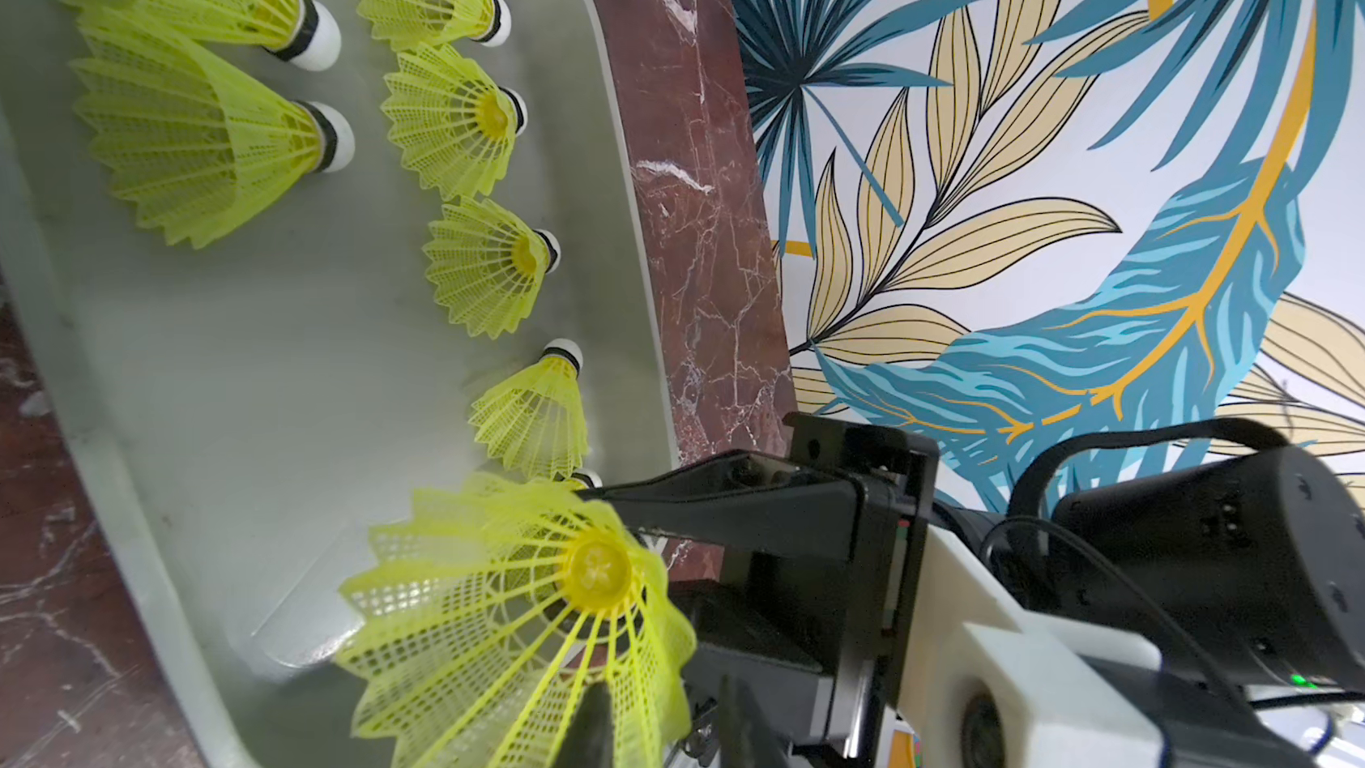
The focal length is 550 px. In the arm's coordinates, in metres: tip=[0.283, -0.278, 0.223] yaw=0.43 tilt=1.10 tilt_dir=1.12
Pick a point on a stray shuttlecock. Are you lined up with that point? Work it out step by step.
Stray shuttlecock: at (458, 120)
Going straight down, the gripper lands at: (219, 581)
Error right in the image ≈ 0.084 m
Error up in the image ≈ 0.217 m
Image right, in the arm's axes = (cos(yaw), sin(yaw)) = (cos(0.43), sin(0.43)) = (0.909, 0.417)
Image up, in the arm's axes = (-sin(yaw), cos(yaw)) = (-0.417, 0.909)
Move = error right × image right + error up × image up = 0.084 × (0.909, 0.417) + 0.217 × (-0.417, 0.909) = (-0.014, 0.232) m
Target = tip + move = (0.283, -0.278) + (-0.014, 0.232) = (0.269, -0.046) m
Length of the move = √((-0.014)² + 0.232²) = 0.232 m
Lined up (within 0.02 m)? 0.232 ≥ 0.02, so no
